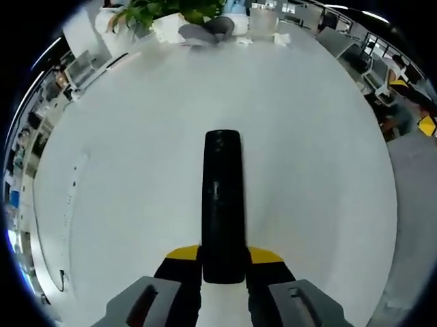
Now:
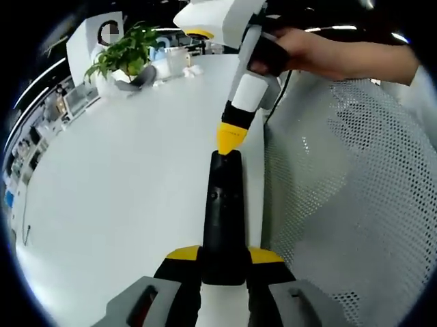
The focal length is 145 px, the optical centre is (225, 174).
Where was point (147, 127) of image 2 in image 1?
[318, 122]
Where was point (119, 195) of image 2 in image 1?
[343, 229]
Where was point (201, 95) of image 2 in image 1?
[330, 84]
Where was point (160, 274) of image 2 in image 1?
on the gripper
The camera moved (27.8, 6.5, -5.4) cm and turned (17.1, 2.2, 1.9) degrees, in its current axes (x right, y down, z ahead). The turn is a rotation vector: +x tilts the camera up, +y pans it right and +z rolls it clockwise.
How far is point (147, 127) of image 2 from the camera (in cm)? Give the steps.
Same point in image 1: (318, 122)
Lens distortion: too large to triangulate
Depth ~ 24.2 cm
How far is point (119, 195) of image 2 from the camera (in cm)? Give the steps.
Same point in image 1: (343, 229)
Lens distortion: too large to triangulate
Depth ~ 15.5 cm
